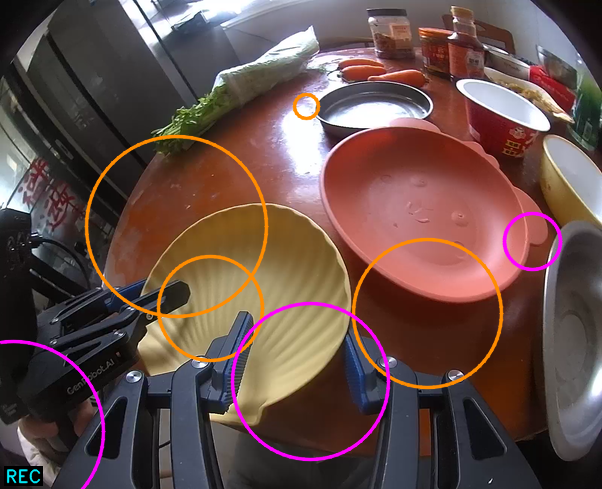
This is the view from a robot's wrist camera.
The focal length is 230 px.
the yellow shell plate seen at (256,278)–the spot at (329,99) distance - 250 millimeters
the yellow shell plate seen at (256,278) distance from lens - 156 millimeters
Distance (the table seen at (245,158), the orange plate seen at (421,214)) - 205 millimeters
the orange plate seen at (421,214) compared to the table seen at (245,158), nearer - the orange plate
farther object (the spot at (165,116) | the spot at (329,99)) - the spot at (165,116)
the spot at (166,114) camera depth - 723 millimeters
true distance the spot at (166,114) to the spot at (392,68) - 865 millimeters
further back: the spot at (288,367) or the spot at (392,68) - the spot at (392,68)
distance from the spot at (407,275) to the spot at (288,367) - 81 millimeters
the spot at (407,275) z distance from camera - 114 millimeters
